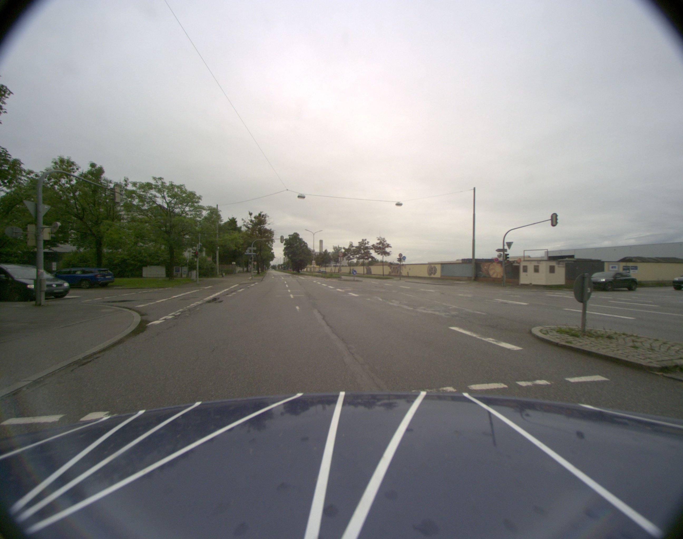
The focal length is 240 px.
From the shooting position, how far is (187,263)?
34812mm

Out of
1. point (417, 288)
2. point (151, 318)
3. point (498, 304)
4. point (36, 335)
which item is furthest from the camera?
point (417, 288)

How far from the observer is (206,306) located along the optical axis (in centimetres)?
1085

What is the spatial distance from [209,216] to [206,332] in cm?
2226

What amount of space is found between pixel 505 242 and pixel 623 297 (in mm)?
9091

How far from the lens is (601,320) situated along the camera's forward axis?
7.31 metres

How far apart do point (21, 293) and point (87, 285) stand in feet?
31.1

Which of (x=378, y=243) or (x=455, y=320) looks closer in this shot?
(x=455, y=320)

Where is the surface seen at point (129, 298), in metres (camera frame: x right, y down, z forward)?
(-12.31, 1.49, 13.85)

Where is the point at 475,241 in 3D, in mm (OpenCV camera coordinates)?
(16001, -3694, 28893)

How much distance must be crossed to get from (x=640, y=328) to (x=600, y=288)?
744 inches

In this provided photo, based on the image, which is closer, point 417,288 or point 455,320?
point 455,320

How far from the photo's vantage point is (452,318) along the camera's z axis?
7.46 m

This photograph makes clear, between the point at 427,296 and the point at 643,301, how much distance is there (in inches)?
463

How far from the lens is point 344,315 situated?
8.36 metres

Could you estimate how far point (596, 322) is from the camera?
23.0ft

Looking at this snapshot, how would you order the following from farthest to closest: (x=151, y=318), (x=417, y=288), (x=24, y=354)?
(x=417, y=288) > (x=151, y=318) > (x=24, y=354)

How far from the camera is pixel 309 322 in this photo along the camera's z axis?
24.1 feet

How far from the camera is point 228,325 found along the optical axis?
711 centimetres

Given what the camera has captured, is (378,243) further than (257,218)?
No

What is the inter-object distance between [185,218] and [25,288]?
1511cm

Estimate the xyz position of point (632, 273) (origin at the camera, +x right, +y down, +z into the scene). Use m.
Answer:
(30.91, 0.18, 25.63)

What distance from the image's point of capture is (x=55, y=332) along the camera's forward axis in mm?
6094
